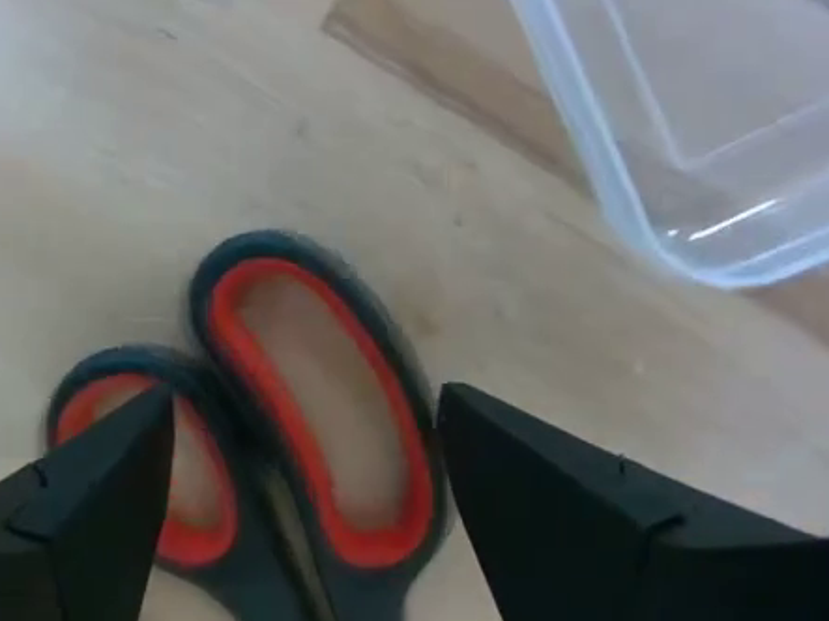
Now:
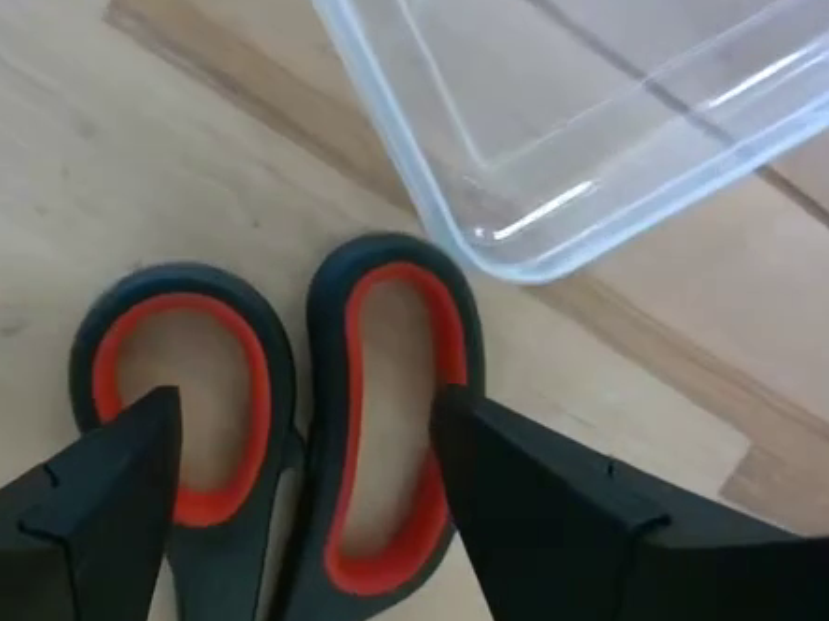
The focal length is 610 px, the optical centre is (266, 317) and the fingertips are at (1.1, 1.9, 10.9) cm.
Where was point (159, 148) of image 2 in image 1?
[369, 149]
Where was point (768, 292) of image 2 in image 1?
out of view
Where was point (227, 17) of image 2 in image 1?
[437, 21]
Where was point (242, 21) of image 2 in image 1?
[453, 21]
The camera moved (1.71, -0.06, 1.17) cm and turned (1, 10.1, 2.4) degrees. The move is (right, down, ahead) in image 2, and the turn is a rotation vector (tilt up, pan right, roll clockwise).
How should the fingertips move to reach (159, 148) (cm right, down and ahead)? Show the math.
In image 1: (369, 149)
Lens distortion: small
Corrected for the turn = (369, 149) rotated by (-1, -10.1, -2.4) degrees = (254, 161)
Shift in x = 254 - 159 = 95 px
Pixels from centre = 254 - 266 = -12 px
Depth = (focal length × move right - pixels from centre × move ahead) / shift = (610 × 1.71 - (-12) × 1.17) / 95 = (1043.1 - (-14.04)) / 95 = 1057.14 / 95 = 11.1 cm
Right of the camera = (x - centre x) × depth / focal length = (159 - 266) × 11.1 / 610 = -1.9 cm
Down from the camera = (y - centre y) × depth / focal length = (148 - 317) × 11.1 / 610 = -3.1 cm
From the fingertips = (right, down, depth) - fingertips = (-1.9, -3.1, 11.1) - (1.1, 1.9, 10.9) = (-3.0, -5.0, 0.2) cm
Is that point where the fingertips would close? no
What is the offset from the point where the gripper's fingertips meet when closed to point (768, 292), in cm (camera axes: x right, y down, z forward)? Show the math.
In image 1: out of view, so can't triangulate
Estimated depth ≈ 12.5 cm
Right of the camera = (x - centre x) × depth / focal length = (768 - 266) × 12.5 / 610 = 10.3 cm
Down from the camera = (y - centre y) × depth / focal length = (292 - 317) × 12.5 / 610 = -0.5 cm
From the fingertips = (right, down, depth) - fingertips = (10.3, -0.5, 12.5) - (1.1, 1.9, 10.9) = (9.2, -2.4, 1.6) cm
Is that point where the fingertips would close? no
